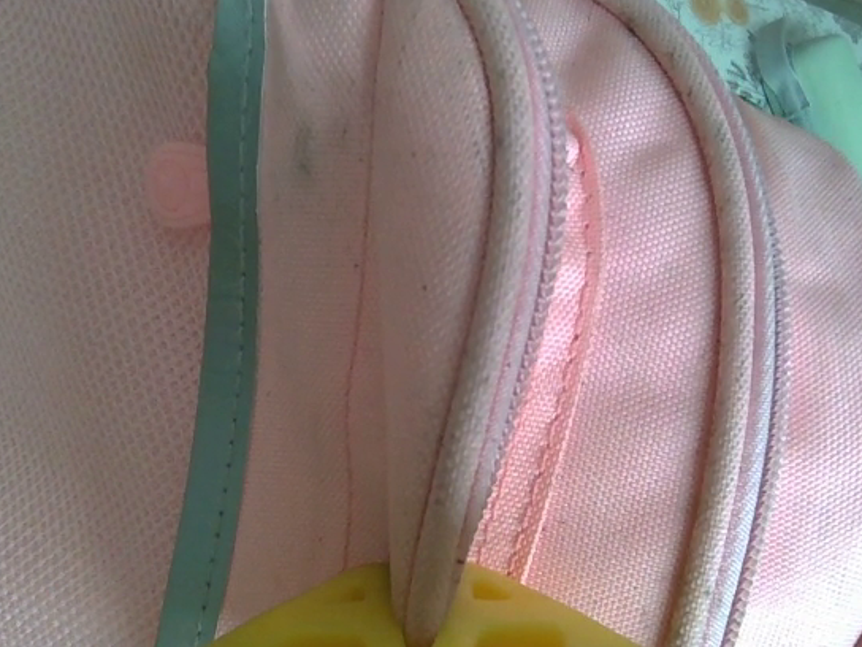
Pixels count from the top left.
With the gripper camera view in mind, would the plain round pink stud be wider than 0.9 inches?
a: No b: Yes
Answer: a
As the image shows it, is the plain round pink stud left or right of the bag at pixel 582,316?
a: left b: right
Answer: a
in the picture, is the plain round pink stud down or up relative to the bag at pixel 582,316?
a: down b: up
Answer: b
